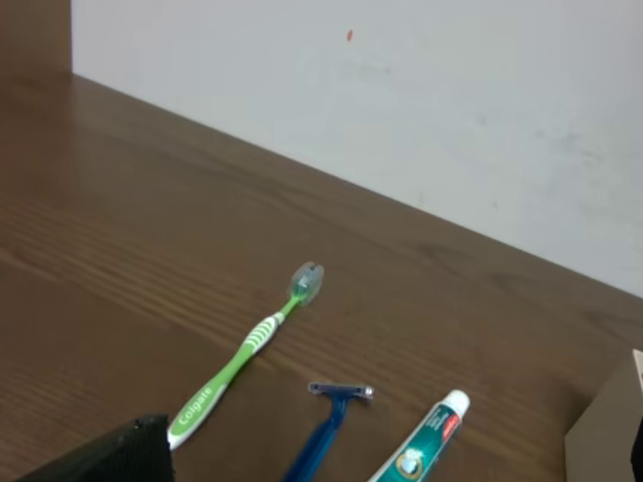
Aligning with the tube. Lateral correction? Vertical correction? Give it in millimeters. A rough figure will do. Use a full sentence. The gripper is lined up with the tube once it moves 5mm to the right and 150mm down.
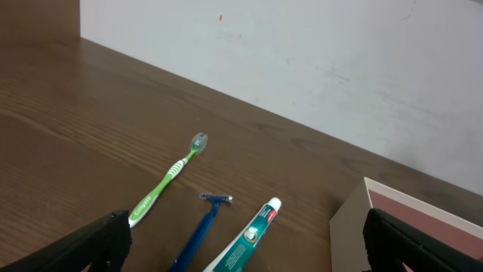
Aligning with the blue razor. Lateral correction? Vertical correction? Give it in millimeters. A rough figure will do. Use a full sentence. The gripper is lined up with the blue razor once it moves 47mm to the left and 146mm down.
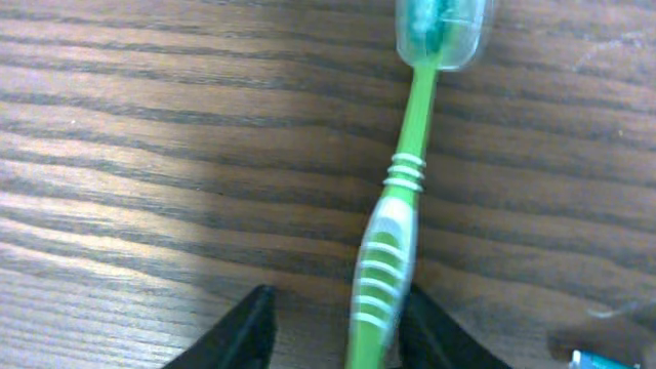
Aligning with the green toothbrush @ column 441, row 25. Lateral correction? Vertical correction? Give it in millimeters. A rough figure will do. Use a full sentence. The gripper is lined up with the green toothbrush @ column 441, row 25 once it moves 33mm to the right and 72mm up.
